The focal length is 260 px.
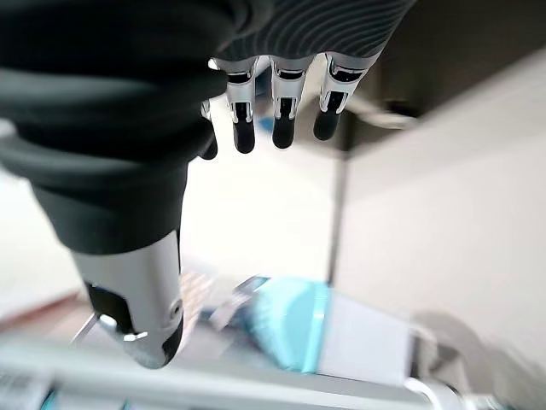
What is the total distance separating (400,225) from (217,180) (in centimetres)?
71.0

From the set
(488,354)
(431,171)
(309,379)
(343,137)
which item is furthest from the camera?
(343,137)

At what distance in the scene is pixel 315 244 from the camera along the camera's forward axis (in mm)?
1172

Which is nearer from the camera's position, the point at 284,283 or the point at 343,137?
the point at 284,283

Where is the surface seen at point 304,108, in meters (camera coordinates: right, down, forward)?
(0.160, -0.438, 1.185)

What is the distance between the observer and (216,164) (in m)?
1.032

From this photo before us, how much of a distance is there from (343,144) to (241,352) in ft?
3.690

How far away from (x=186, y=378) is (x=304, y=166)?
0.998 meters

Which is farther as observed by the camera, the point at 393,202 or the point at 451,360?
the point at 393,202

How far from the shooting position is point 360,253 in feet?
3.701

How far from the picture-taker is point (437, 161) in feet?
3.014

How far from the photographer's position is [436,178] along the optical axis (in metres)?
0.899

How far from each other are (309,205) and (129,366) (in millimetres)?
956

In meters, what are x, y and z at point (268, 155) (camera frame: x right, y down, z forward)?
(-0.002, -0.221, 1.138)

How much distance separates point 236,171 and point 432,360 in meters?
0.871

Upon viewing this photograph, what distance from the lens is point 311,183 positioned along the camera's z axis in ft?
3.988

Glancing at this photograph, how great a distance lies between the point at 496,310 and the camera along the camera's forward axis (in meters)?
0.618

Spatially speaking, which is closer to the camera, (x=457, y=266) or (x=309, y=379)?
(x=309, y=379)

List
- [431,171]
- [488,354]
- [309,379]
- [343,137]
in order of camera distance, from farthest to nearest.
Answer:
[343,137] > [431,171] > [488,354] > [309,379]

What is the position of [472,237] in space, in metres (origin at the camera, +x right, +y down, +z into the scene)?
(0.562, 0.085, 0.727)

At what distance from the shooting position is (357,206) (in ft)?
4.153

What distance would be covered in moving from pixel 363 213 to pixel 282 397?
3.111 ft

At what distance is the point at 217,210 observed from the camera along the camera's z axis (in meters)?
1.007
